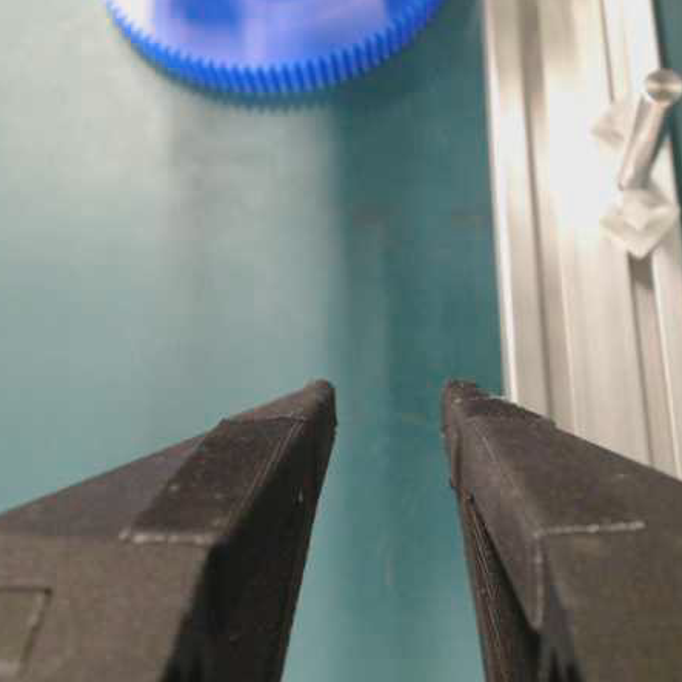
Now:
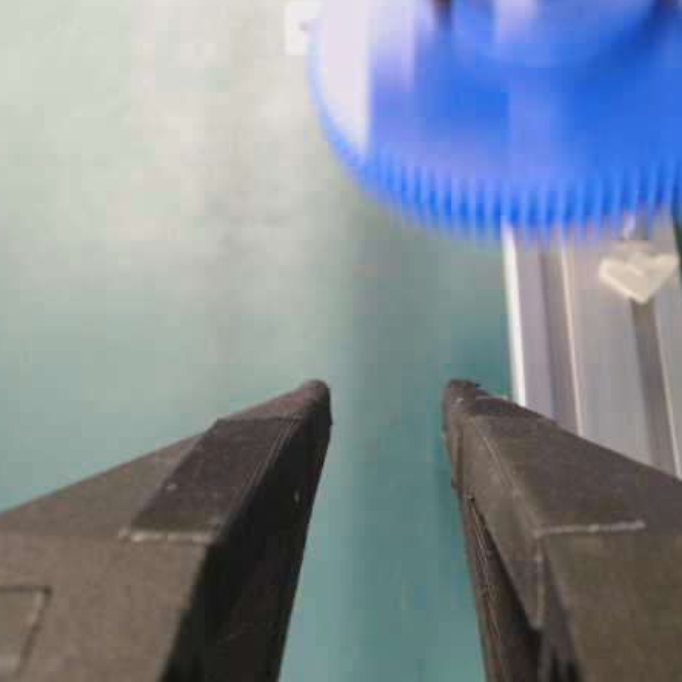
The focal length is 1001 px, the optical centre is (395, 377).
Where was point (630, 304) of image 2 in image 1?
[626, 258]
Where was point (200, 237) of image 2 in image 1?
[167, 179]
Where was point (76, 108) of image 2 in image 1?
[27, 31]
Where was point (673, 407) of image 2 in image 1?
[670, 372]
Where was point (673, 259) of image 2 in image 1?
[673, 210]
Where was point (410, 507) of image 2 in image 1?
[393, 475]
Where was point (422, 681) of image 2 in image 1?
[406, 657]
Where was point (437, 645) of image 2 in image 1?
[422, 620]
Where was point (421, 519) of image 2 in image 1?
[404, 488]
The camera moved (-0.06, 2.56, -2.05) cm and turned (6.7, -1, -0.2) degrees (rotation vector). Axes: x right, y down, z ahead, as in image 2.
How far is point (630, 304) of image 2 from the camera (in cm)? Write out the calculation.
In image 1: (626, 258)
Lens distortion: small
Corrected for the turn = (626, 258) rotated by (-6.7, 1, 0.2) degrees = (643, 376)
Parallax in y = 376 - 304 = 72 px
Pixels from centre = 376 - 377 = -1 px
Depth = (focal length · move down - pixels from centre · move ahead) / parallax = (1001 · 2.56 - (-1) · (-2.05)) / 72 = (2562.56 - 2.05) / 72 = 2560.51 / 72 = 35.6 cm
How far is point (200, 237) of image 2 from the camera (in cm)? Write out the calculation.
In image 1: (167, 179)
Lens distortion: small
Corrected for the turn = (167, 179) rotated by (-6.7, 1, 0.2) degrees = (189, 298)
Parallax in y = 298 - 237 = 61 px
Pixels from centre = 298 - 377 = -79 px
Depth = (focal length · move down - pixels from centre · move ahead) / parallax = (1001 · 2.56 - (-79) · (-2.05)) / 61 = (2562.56 - 161.95) / 61 = 2400.61 / 61 = 39.4 cm
